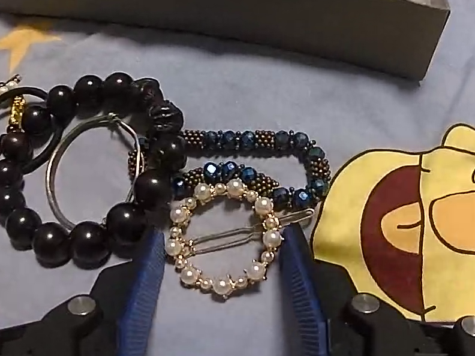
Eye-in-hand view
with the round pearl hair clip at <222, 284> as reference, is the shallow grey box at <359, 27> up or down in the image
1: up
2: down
1
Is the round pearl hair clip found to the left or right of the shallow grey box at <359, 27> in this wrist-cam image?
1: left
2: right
1
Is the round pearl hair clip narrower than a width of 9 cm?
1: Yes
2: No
1
